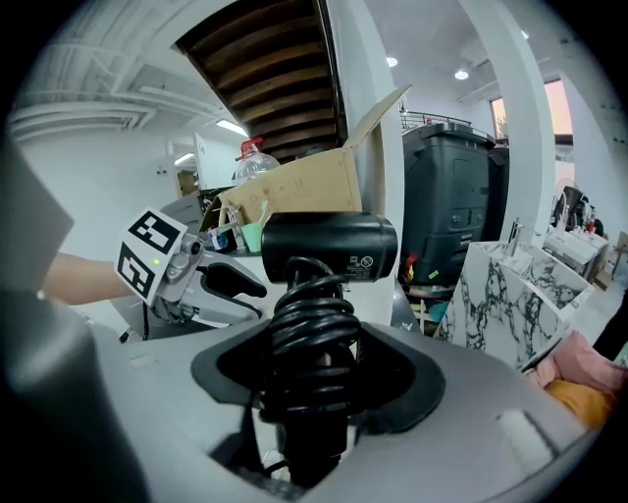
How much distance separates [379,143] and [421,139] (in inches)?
9.77

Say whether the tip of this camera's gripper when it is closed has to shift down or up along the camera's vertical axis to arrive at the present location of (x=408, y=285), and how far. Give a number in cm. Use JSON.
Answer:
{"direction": "down", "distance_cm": 17.6}

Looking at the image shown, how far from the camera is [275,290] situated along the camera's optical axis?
0.893 feet

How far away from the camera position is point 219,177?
2.56 meters

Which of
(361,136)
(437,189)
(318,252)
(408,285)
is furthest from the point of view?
(408,285)

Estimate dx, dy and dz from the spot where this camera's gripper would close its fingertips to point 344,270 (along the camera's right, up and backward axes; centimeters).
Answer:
(3.1, 3.5, -1.4)

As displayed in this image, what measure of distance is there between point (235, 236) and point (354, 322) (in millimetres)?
564

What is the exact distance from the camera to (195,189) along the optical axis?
82.84 inches

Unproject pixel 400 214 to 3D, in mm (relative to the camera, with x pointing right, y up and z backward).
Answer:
(404, 164, -638)

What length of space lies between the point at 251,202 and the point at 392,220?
2.055 ft

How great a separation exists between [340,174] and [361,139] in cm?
11.2

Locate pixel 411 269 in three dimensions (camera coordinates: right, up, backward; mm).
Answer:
(578, -124, -798)

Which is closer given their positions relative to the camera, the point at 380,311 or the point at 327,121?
the point at 380,311

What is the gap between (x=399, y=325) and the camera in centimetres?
17.0

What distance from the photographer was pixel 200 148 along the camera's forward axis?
6.641ft

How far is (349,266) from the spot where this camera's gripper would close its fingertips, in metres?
0.05

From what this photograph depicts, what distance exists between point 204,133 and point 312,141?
7.142ft

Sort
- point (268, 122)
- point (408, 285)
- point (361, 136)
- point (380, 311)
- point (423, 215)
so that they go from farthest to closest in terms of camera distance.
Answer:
point (268, 122)
point (408, 285)
point (423, 215)
point (361, 136)
point (380, 311)

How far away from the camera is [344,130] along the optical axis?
1.80 meters

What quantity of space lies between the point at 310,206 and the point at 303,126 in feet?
6.39

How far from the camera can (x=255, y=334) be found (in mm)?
79

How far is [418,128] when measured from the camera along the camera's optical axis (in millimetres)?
537

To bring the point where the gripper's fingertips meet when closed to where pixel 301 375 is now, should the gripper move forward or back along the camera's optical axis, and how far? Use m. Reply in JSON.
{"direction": "back", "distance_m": 0.034}

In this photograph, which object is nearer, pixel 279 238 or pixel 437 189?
pixel 279 238

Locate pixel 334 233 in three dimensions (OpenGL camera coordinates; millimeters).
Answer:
(15, 12, -116)

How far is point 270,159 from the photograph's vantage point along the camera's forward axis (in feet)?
2.10

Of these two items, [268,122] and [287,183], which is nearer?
[287,183]
